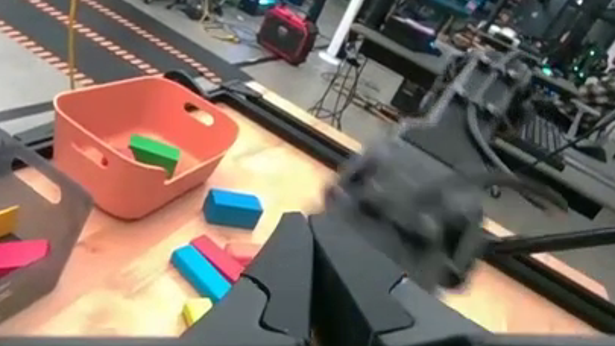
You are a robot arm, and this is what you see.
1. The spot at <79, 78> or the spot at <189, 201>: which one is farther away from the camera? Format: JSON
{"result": "spot at <79, 78>"}
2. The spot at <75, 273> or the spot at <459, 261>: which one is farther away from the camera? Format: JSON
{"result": "spot at <75, 273>"}
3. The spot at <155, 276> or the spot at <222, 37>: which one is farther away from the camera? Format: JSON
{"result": "spot at <222, 37>"}
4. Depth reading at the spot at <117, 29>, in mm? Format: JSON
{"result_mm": 3089}
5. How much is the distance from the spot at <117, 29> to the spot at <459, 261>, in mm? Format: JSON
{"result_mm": 3263}
